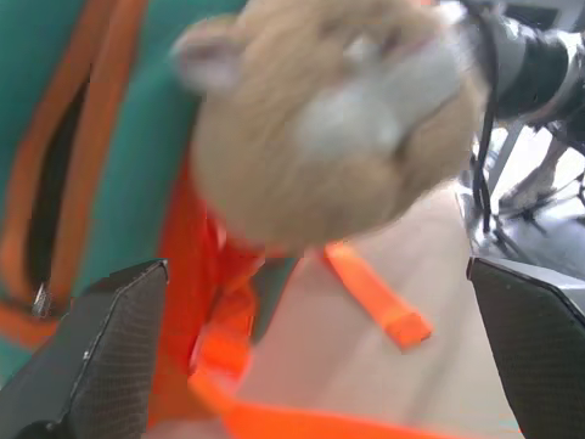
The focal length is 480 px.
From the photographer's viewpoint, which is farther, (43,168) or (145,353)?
(43,168)

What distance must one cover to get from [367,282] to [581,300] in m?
0.269

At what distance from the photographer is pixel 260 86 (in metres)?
0.121

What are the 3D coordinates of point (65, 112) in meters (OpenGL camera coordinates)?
(-0.071, 0.033, -0.146)

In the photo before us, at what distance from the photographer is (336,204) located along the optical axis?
12.6cm

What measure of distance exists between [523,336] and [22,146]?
14.6cm

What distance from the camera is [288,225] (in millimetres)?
129

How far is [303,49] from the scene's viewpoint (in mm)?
124

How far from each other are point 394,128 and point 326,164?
2.2 centimetres

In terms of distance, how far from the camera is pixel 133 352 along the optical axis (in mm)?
77

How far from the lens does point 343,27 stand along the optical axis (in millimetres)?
128

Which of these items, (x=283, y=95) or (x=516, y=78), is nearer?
(x=283, y=95)

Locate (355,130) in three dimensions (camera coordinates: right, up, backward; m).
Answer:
(0.016, 0.023, -0.126)

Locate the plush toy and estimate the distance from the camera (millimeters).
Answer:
(333,105), 124 millimeters

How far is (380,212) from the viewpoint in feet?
0.438

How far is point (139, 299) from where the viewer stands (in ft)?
0.271

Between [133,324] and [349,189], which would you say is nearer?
[133,324]

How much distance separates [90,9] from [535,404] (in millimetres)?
144
